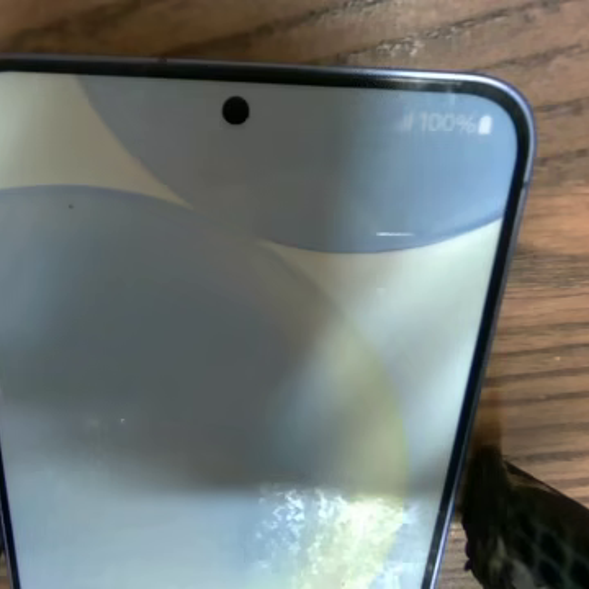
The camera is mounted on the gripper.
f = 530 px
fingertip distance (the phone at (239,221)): 48 mm.
